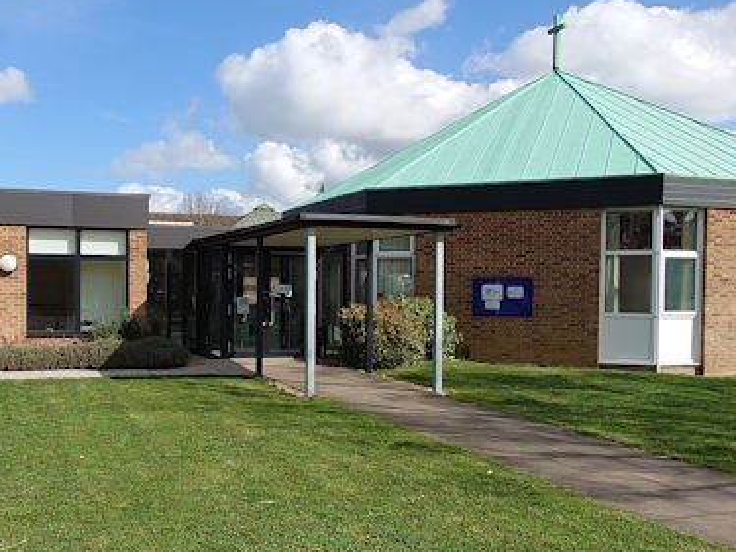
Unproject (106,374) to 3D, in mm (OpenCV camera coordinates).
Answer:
(-4757, 1791, 15428)

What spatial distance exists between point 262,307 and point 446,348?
412cm

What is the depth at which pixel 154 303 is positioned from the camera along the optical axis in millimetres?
20534

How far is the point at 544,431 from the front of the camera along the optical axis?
34.3ft

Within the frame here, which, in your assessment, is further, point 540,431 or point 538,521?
point 540,431

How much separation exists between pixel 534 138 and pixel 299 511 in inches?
599

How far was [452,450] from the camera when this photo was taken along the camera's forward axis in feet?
29.3

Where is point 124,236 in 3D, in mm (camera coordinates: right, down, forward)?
(-5451, -872, 18844)

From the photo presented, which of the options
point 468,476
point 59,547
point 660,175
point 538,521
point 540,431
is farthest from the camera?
point 660,175

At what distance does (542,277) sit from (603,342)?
1.68 metres

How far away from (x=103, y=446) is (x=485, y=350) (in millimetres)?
10677

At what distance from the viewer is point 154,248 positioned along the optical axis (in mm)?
20089

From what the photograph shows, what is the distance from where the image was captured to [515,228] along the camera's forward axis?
17.8 metres

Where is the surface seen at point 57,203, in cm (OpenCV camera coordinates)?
(-668, -156, 1797)

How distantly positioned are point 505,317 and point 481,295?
64 centimetres

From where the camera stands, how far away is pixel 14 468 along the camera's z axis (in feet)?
24.8

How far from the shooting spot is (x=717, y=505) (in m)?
7.28

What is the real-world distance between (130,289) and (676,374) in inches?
443

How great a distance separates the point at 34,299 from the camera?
1806 cm

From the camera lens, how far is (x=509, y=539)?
19.5 feet

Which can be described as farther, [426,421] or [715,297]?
[715,297]

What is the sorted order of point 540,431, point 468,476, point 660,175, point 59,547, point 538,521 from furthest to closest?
point 660,175 → point 540,431 → point 468,476 → point 538,521 → point 59,547

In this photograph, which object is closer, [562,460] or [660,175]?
[562,460]
